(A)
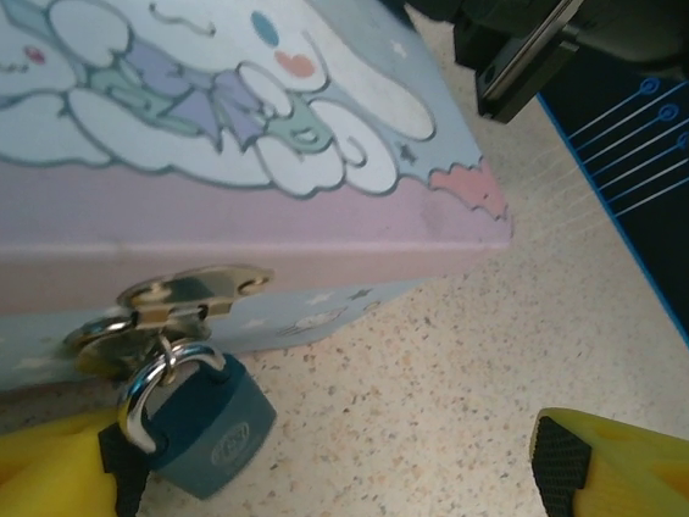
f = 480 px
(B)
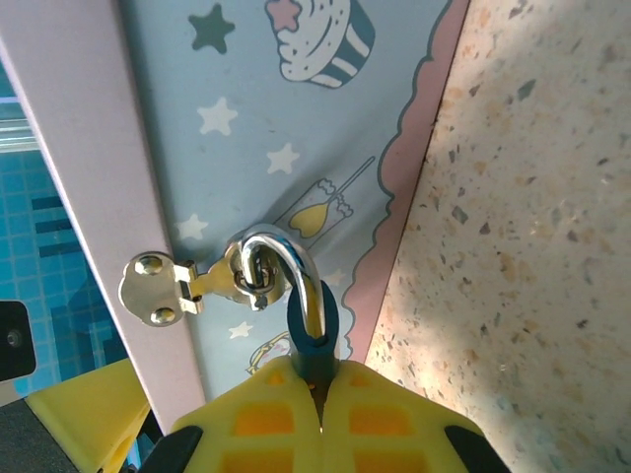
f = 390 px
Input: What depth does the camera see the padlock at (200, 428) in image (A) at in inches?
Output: I'd estimate 3.3 in.
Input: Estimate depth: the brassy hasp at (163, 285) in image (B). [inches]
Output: The brassy hasp at (163, 285) in image (B) sits about 3.3 in away.
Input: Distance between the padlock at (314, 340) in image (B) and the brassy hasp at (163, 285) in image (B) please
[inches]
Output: About 1.4 in.
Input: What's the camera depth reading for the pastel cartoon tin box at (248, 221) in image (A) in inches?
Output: 2.5 in from the camera.
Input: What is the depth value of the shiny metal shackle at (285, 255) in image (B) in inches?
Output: That's 3.0 in.
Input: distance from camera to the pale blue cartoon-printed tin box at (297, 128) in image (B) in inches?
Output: I'd estimate 2.9 in.
